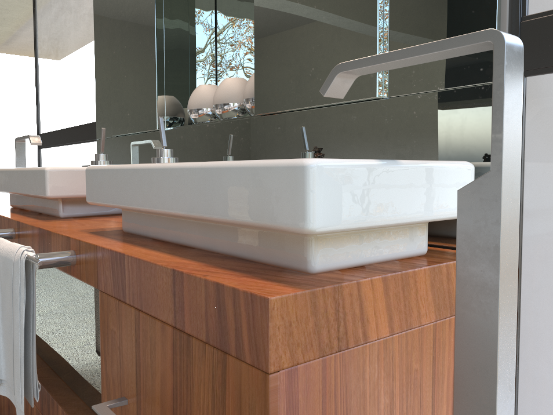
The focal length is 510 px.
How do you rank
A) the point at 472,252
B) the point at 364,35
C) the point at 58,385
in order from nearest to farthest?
the point at 472,252 < the point at 364,35 < the point at 58,385

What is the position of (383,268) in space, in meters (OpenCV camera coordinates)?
(0.15, 0.08, 0.71)

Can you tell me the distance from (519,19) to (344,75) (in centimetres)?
32

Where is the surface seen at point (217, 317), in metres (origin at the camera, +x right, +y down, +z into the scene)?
(-0.07, 0.13, 0.63)

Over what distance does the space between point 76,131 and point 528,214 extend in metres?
3.81

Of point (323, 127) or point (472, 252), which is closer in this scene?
point (472, 252)

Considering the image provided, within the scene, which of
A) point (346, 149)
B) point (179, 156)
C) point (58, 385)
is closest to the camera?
point (346, 149)

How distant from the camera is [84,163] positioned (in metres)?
4.29

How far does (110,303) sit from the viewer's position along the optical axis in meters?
0.90

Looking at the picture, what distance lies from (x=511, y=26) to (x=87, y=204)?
1.23 metres

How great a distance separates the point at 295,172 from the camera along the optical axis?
0.59 meters

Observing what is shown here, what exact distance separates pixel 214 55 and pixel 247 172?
1288 millimetres

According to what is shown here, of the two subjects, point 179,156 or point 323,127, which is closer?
point 323,127

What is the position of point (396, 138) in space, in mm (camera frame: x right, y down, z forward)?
(227, -131, 978)

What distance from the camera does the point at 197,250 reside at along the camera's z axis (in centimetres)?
88

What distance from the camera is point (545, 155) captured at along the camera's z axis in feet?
15.6

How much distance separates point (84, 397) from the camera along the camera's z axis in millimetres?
1190

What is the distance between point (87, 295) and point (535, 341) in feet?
14.6

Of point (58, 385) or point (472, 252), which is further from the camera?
point (58, 385)

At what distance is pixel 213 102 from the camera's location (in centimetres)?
153

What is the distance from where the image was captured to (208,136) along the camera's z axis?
4.91 ft

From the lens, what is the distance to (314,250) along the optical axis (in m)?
0.66

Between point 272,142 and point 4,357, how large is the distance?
81 centimetres
